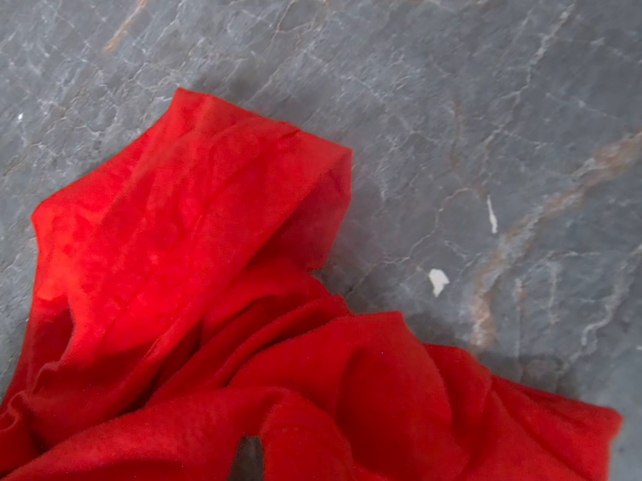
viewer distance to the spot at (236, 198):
0.129 m.
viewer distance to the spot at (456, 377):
0.127 m.
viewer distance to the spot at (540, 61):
0.170 m.
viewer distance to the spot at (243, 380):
0.111 m.
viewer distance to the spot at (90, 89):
0.212 m.
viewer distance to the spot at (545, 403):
0.133 m.
